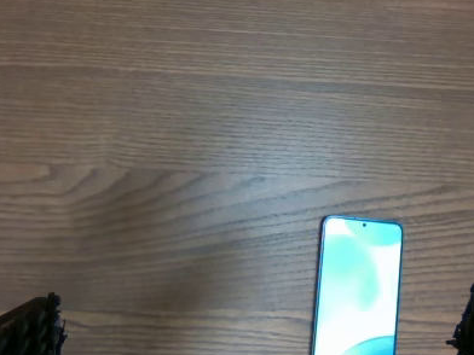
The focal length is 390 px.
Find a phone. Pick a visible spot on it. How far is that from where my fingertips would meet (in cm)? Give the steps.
Where the fingertips would meet: at (245, 321), depth ≈ 9.5 cm
Phone: at (362, 242), depth ≈ 35.2 cm
Ahead = object depth - fingertip depth = 35.2 - 9.5 = 25.7 cm
Right of the fingertips ≈ 10.2 cm
Down from the fingertips ≈ 2.0 cm
Distance = √(ahead² + right² + down²) = √(25.7² + 10.2² + 2.0²) = 27.7 cm
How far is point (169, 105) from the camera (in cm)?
35.3
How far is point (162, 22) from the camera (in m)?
0.358
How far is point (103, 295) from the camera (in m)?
0.333
